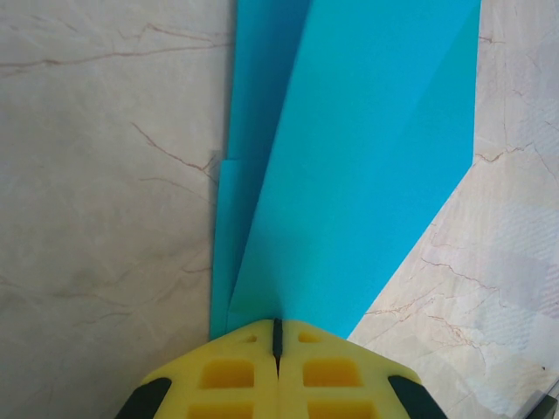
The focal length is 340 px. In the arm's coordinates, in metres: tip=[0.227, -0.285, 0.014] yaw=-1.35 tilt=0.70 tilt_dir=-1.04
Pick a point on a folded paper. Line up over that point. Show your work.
Folded paper: pixel (358, 167)
Where the gripper would land: (272, 336)
Error right in the image ≈ 0.015 m
Error up in the image ≈ 0.047 m
Image right, in the arm's axes = (cos(yaw), sin(yaw)) = (cos(-1.35), sin(-1.35)) = (0.219, -0.976)
Image up, in the arm's axes = (-sin(yaw), cos(yaw)) = (0.976, 0.219)
Move = error right × image right + error up × image up = 0.015 × (0.219, -0.976) + 0.047 × (0.976, 0.219) = (0.049, -0.004) m
New position = tip + move = (0.227, -0.285) + (0.049, -0.004) = (0.276, -0.289) m
Length of the move = √(0.049² + (-0.004)²) = 0.049 m
Lined up before the move (within 0.02 m)? 0.049 ≥ 0.02, so no
